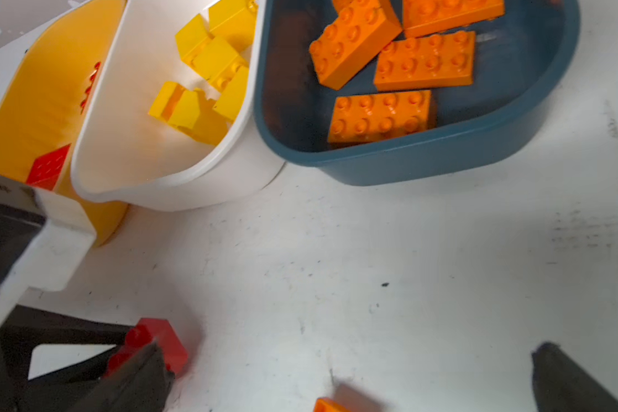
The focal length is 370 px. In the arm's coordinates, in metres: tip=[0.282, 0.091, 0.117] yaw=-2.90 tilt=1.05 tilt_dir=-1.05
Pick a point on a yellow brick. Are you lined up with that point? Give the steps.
Yellow brick: at (234, 12)
Where the gripper would land, going straight down: (445, 373)
Gap right in the image ≈ -0.140 m
Gap up in the image ≈ 0.252 m
Image right, in the arm's axes = (cos(yaw), sin(yaw)) = (cos(-2.90), sin(-2.90)) = (-0.971, -0.239)
Image up, in the arm's axes = (-sin(yaw), cos(yaw)) = (0.239, -0.971)
Move = gap right × image right + gap up × image up = -0.140 × (-0.971, -0.239) + 0.252 × (0.239, -0.971) = (0.196, -0.211) m
Target = tip + move = (0.282, 0.091) + (0.196, -0.211) = (0.478, -0.120) m
Distance to move = √(0.196² + (-0.211)²) = 0.288 m
Lined up (within 0.02 m)? 0.288 ≥ 0.02, so no
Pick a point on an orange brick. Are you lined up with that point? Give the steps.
Orange brick: at (462, 1)
Where the gripper would land, going straight down: (445, 373)
Gap right in the image ≈ 0.040 m
Gap up in the image ≈ 0.201 m
Image right, in the arm's axes = (cos(yaw), sin(yaw)) = (cos(-2.90), sin(-2.90)) = (-0.971, -0.239)
Image up, in the arm's axes = (-sin(yaw), cos(yaw)) = (0.239, -0.971)
Move = gap right × image right + gap up × image up = 0.040 × (-0.971, -0.239) + 0.201 × (0.239, -0.971) = (0.009, -0.205) m
Target = tip + move = (0.282, 0.091) + (0.009, -0.205) = (0.291, -0.114) m
Distance to move = √(0.009² + (-0.205)²) = 0.205 m
Lined up (within 0.02 m)? 0.205 ≥ 0.02, so no
